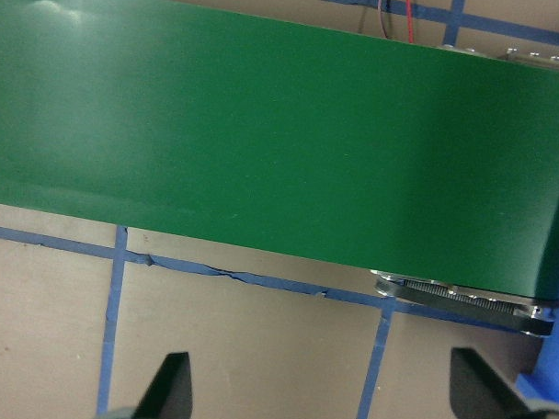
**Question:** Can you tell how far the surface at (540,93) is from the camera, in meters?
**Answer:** 0.27 m

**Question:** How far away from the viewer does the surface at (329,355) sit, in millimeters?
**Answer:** 384 mm

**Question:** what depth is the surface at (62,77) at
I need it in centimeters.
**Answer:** 28 cm

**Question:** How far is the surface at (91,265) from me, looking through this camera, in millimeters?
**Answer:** 377 mm

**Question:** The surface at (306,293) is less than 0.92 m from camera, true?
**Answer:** Yes

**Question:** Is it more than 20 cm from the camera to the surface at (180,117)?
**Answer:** Yes

